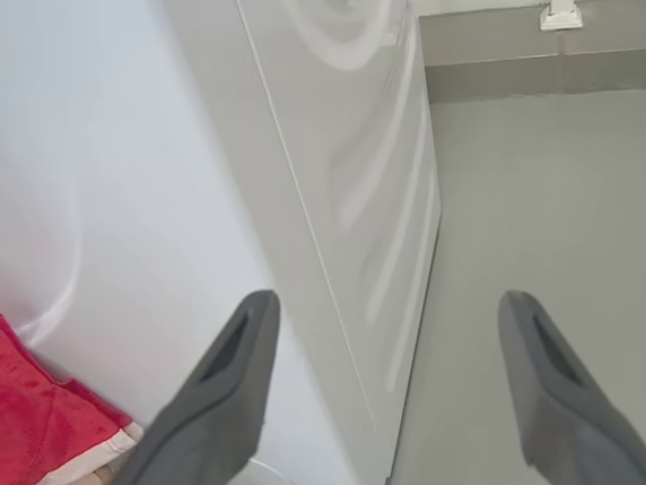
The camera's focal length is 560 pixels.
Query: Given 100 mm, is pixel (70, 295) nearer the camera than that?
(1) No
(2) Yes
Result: 1
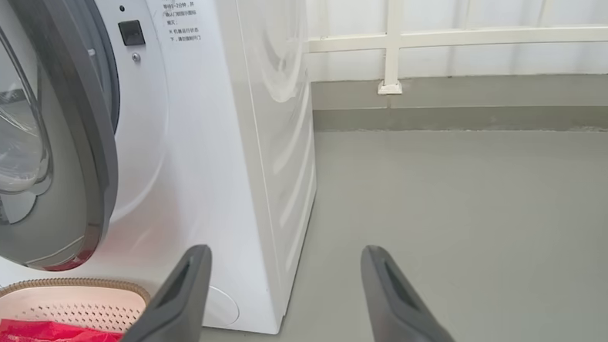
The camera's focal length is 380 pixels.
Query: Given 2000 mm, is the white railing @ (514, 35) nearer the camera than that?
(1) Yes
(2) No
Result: 1
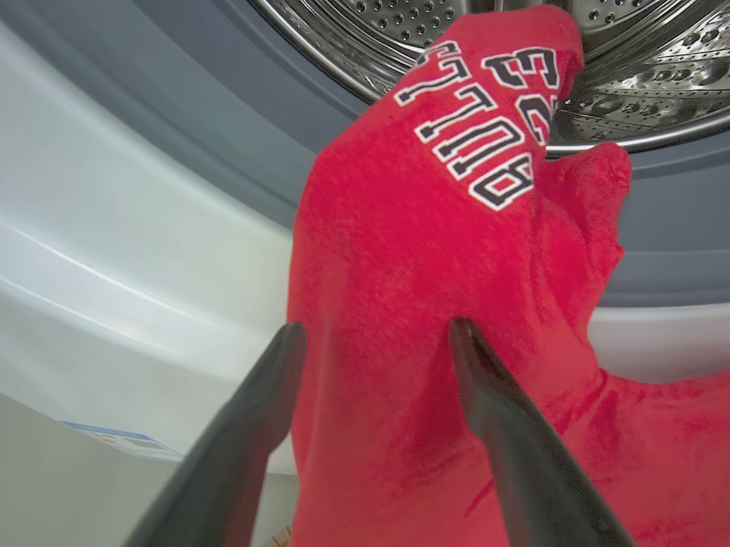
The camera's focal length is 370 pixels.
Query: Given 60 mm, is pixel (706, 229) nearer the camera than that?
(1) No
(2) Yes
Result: 1
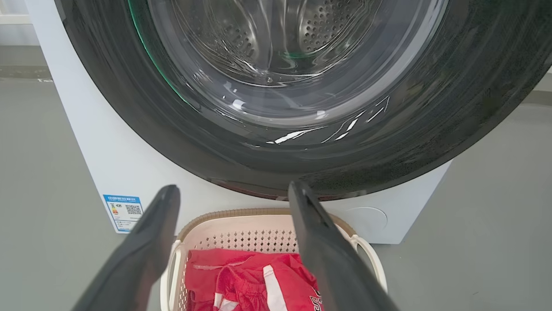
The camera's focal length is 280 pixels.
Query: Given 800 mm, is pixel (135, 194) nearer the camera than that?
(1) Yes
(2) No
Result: 1
